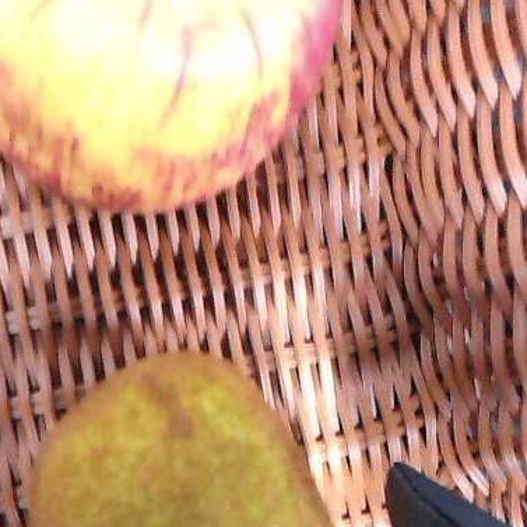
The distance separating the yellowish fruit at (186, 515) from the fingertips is 1.4 cm.
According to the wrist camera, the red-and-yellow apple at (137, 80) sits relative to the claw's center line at 7.3 cm up.
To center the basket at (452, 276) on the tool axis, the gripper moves 6.1 cm to the right and 3.2 cm up.
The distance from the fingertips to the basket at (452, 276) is 7.8 cm.
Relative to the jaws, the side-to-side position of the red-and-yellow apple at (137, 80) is 0.8 cm to the left.
